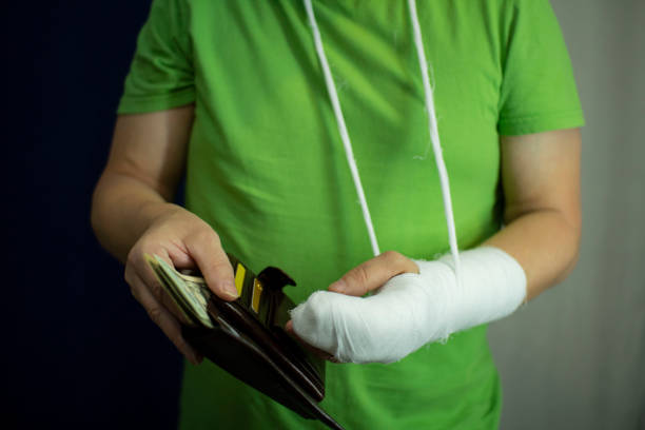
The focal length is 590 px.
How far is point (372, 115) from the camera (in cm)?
75.4
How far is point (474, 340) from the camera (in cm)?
84.1
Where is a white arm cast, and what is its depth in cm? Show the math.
Location: (413, 308)
Edge pixels: (301, 337), (525, 276)
Size in the image = sqrt((525 - 301)**2 + (337 - 276)**2) = 232 px
True size ~ 25.0 cm
Depth = focal length * true size / size in the image = 590 * 25.0 / 232 = 63.6 cm
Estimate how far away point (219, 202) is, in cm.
81.8
